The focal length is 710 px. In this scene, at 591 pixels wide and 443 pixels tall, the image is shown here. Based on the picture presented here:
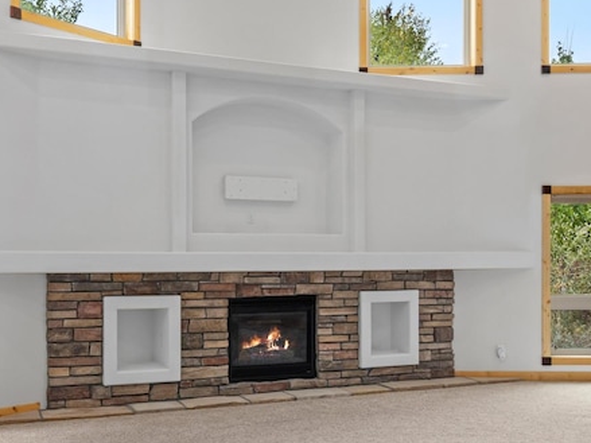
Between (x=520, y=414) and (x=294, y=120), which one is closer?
(x=520, y=414)

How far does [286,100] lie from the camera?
6.87m

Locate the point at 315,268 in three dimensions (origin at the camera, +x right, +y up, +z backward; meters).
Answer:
(0.19, -0.44, -6.63)

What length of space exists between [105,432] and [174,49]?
361 cm

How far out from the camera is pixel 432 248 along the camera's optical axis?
24.7ft

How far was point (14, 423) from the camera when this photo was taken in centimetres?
533

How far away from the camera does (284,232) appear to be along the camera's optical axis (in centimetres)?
711

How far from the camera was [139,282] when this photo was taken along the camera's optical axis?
20.1 feet

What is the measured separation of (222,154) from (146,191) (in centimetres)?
95

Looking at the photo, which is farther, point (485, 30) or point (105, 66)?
point (485, 30)

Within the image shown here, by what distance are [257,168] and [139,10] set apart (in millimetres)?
1853

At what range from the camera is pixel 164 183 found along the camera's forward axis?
6324 millimetres

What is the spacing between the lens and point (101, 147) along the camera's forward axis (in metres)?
6.08

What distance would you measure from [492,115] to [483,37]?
821mm

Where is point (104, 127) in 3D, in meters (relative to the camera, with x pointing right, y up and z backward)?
(-1.66, 0.82, -6.09)

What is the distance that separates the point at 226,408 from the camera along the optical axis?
604 cm

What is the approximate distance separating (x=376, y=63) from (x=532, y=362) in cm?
354

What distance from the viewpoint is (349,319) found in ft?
23.2

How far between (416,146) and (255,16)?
2115 mm

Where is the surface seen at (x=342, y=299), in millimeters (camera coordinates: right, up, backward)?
(462, -771, -7046)

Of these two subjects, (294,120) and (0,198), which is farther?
(294,120)
